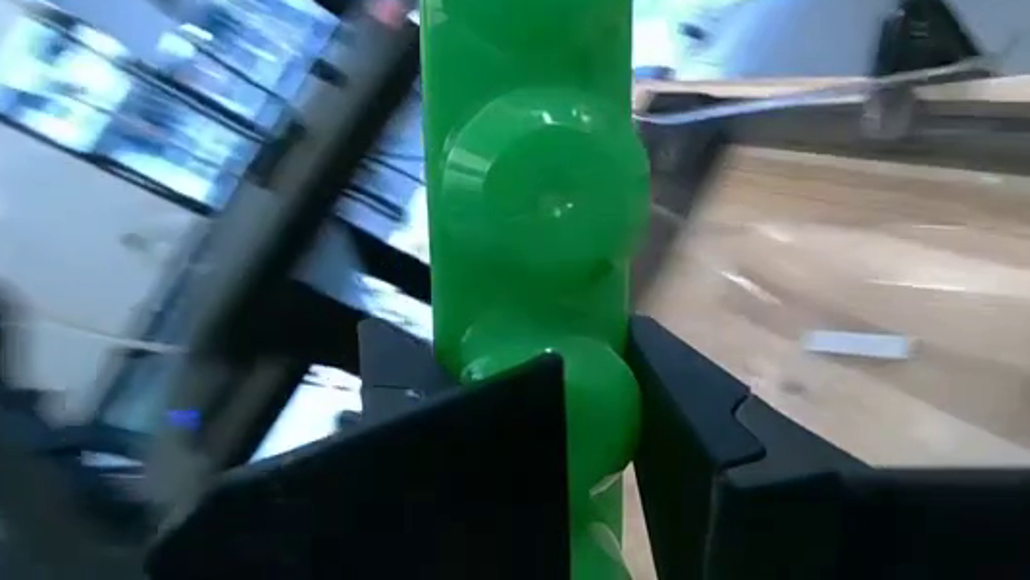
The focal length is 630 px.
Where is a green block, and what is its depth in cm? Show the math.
Pixel: (536, 139)
Endpoints: (430, 233), (640, 233)
Span in pixels = 640 - 430 = 210 px
Physical span: about 2.9 cm
Distance from the camera = focal length * physical span / span in pixels = 630 * 2.9 / 210 = 8.7 cm
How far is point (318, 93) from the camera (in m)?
0.695
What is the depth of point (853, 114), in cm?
28.1
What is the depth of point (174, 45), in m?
2.391
